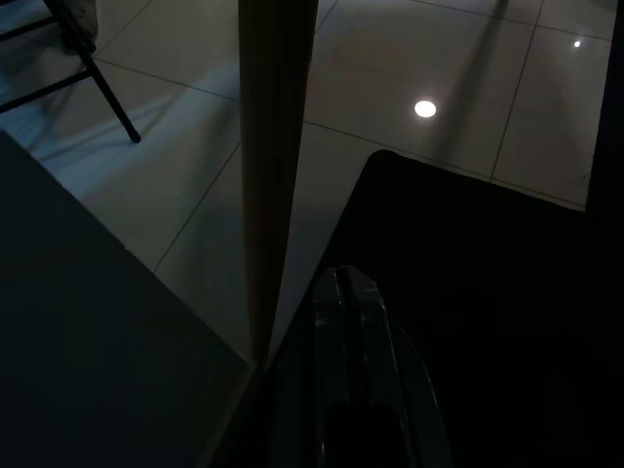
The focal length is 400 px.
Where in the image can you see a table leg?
(275, 166)

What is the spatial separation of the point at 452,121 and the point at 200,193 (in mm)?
640

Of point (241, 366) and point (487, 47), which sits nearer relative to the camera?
point (241, 366)

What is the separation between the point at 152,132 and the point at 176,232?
32.6cm

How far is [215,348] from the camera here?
48.8 cm

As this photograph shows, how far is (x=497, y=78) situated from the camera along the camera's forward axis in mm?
1039

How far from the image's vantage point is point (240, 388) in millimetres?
639

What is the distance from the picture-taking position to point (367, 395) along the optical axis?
6.9 centimetres

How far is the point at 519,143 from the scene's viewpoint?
935mm

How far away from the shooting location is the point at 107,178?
3.237 feet

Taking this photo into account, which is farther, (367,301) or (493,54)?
(493,54)

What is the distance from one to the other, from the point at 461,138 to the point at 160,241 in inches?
29.20

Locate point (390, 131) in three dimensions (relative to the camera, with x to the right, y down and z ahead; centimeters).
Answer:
(19.4, -24.7, 98.1)

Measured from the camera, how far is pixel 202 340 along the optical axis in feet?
1.450

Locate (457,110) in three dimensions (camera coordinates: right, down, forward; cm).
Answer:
(36.7, -30.3, 99.6)

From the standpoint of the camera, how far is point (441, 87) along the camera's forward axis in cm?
103.9

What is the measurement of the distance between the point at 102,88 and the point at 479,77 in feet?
3.095

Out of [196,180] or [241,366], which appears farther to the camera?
[196,180]
